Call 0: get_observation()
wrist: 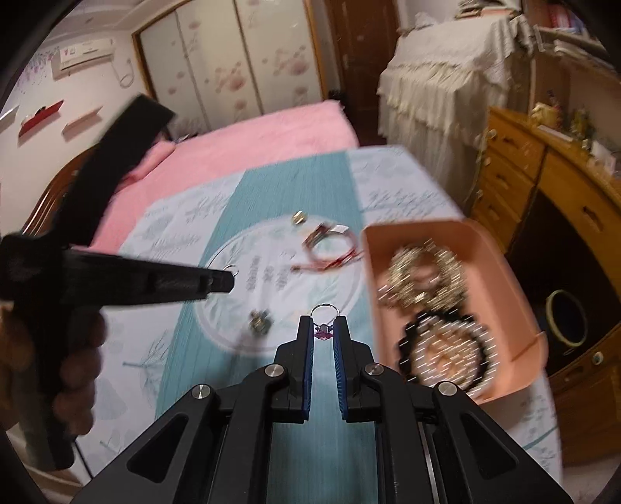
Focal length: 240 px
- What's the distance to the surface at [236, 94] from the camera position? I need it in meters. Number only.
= 2.05
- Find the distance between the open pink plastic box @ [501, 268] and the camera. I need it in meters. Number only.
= 0.17
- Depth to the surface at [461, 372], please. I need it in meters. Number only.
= 0.15
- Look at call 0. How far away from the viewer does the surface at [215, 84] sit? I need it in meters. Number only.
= 1.91
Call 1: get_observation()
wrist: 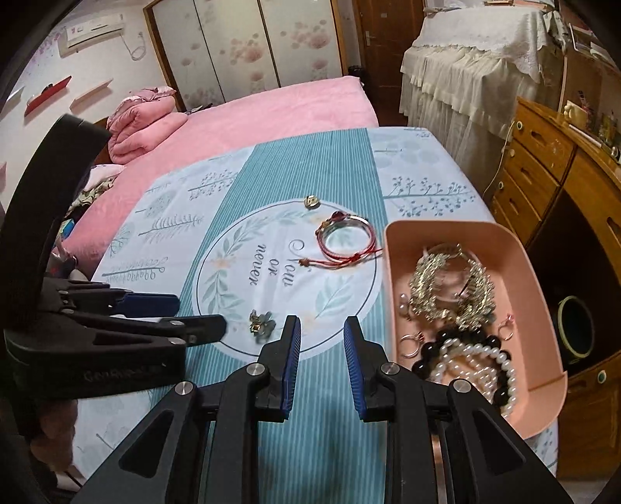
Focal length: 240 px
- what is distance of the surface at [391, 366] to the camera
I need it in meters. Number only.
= 0.08
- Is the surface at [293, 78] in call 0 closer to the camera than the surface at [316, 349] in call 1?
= No
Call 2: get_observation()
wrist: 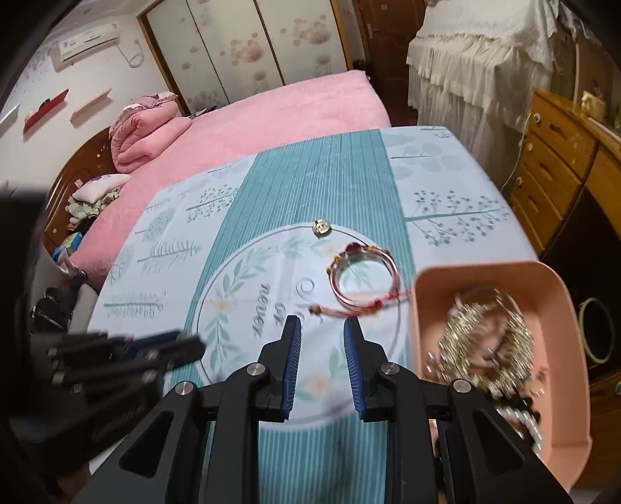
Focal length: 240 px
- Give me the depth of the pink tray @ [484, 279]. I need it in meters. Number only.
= 0.14
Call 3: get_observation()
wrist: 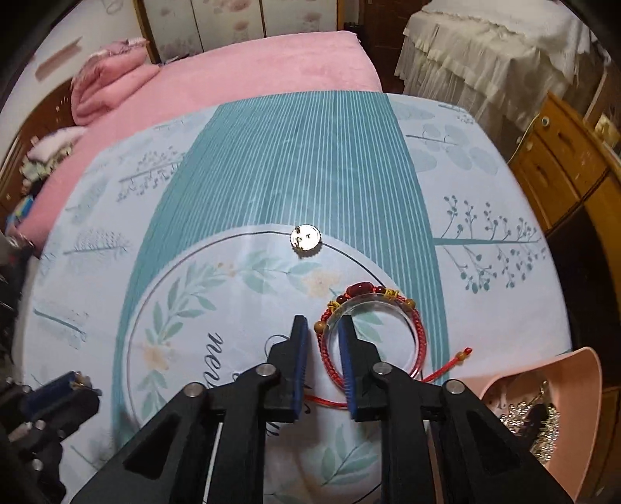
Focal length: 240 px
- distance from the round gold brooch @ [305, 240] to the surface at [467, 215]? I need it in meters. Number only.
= 0.13
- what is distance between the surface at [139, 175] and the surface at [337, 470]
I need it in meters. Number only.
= 0.33
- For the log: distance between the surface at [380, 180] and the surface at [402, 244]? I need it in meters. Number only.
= 0.06
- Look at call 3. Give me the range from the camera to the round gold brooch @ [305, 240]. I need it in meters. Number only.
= 0.15
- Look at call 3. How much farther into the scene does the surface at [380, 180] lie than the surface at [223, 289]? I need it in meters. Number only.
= 0.04
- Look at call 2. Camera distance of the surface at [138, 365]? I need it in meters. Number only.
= 0.08
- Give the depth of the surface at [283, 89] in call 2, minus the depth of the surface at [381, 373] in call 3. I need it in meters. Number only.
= 1.32
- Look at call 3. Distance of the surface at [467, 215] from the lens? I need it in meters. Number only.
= 0.16
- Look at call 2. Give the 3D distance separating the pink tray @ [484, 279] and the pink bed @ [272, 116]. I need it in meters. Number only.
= 1.15
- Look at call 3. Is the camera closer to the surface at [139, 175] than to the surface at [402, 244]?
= No
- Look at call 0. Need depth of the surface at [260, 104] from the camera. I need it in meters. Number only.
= 2.19
